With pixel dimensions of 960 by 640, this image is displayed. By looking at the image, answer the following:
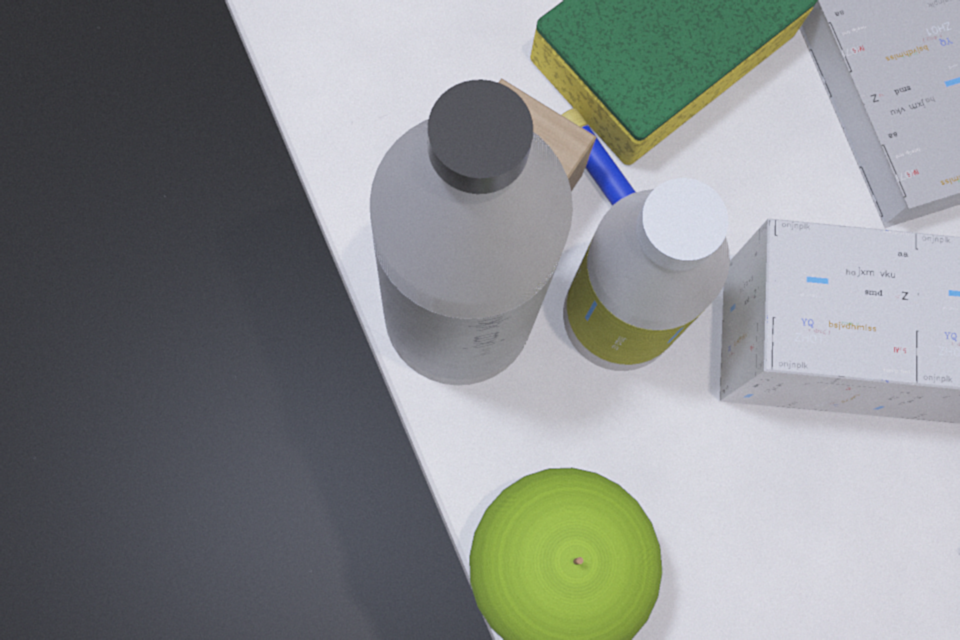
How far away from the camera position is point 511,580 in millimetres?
439

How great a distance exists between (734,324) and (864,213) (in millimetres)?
98

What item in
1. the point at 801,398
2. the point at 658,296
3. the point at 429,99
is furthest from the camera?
the point at 429,99

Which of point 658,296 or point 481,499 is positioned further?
point 481,499

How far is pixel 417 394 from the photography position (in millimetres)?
521

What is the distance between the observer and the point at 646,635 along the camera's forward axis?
1.642 feet

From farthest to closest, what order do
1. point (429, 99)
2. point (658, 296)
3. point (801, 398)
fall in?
1. point (429, 99)
2. point (801, 398)
3. point (658, 296)

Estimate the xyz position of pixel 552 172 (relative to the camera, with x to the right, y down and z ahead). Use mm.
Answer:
(24, -48, 375)

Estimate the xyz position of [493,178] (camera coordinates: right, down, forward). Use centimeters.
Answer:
(0.4, -4.0, 32.2)

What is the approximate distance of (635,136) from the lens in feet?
1.699

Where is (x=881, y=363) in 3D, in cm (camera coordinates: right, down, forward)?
(16.0, 1.7, 45.9)

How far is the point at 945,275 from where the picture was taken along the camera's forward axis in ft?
1.539

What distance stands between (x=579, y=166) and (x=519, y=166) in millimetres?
189

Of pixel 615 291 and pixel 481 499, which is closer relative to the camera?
pixel 615 291

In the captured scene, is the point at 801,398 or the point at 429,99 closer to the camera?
the point at 801,398

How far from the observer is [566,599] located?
434 mm

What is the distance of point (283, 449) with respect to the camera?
1.360 meters

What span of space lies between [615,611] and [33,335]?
1112 mm

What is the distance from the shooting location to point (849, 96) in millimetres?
548

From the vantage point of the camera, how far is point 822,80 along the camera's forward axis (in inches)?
22.30

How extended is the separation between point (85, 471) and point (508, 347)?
3.299ft

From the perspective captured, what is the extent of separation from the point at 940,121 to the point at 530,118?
0.951 feet
